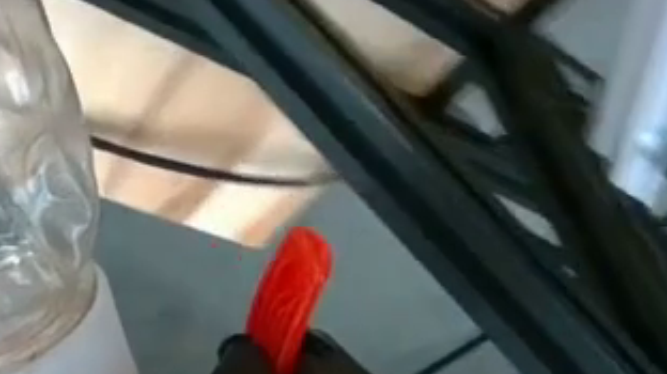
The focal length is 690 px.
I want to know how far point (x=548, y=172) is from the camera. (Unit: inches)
10.8
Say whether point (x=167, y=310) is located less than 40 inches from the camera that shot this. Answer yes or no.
no
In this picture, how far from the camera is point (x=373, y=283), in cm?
205.8
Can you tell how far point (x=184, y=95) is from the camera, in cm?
31.4
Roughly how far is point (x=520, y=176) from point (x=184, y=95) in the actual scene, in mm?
147
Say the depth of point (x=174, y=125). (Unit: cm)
32.4
